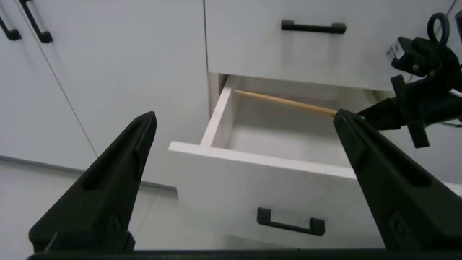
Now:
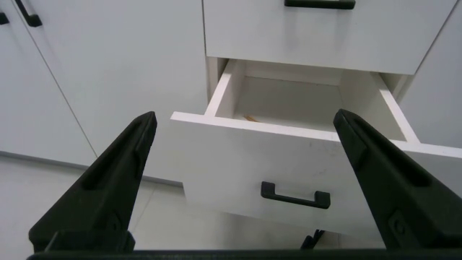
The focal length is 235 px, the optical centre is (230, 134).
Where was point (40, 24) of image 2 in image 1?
[51, 40]
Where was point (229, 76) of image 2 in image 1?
[229, 91]
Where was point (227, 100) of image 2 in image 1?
[227, 114]
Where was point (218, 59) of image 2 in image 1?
[219, 74]
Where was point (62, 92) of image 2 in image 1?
[69, 103]
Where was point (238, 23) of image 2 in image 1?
[238, 43]
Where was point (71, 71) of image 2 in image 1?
[79, 83]
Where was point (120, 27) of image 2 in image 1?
[126, 45]
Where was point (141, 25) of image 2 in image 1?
[146, 43]
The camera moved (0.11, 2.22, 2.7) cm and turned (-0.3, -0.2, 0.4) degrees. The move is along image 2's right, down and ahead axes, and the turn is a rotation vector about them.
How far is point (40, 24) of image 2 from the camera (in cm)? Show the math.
In image 1: (51, 40)
Lens distortion: small
Without the rotation = (51, 40) rotated by (0.3, 0.2, -0.4) degrees = (51, 40)
Shift in y = 40 - 24 = 16 px
Pixels from centre = 40 - 134 = -94 px
Depth = (focal length · move down - pixels from centre · move ahead) / shift = (235 · 2.22 - (-94) · 2.7) / 16 = (521.7 - (-253.8)) / 16 = 775.5 / 16 = 48.5 cm
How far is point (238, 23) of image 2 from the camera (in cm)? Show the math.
In image 1: (238, 43)
Lens distortion: small
Without the rotation = (238, 43) rotated by (0.3, 0.2, -0.4) degrees = (238, 42)
Shift in y = 42 - 23 = 19 px
Pixels from centre = 42 - 134 = -92 px
Depth = (focal length · move down - pixels from centre · move ahead) / shift = (235 · 2.22 - (-92) · 2.7) / 19 = (521.7 - (-248.4)) / 19 = 770.1 / 19 = 40.5 cm
